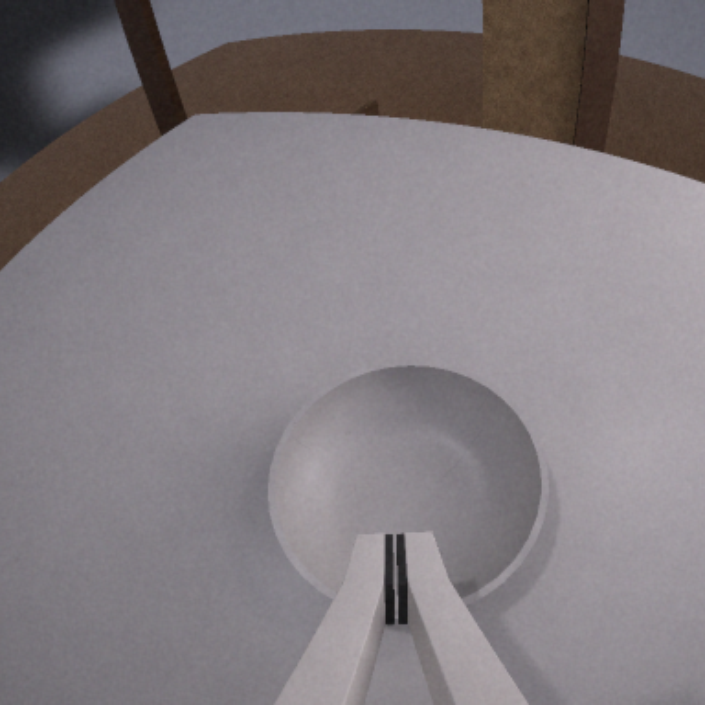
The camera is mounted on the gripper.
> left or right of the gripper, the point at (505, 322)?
Right
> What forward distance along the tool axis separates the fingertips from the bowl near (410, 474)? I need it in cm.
7.3 cm
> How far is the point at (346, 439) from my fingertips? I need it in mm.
87 mm
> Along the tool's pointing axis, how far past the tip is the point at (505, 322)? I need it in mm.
138 mm
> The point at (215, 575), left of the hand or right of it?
Left
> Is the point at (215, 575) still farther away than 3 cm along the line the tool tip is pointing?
Yep
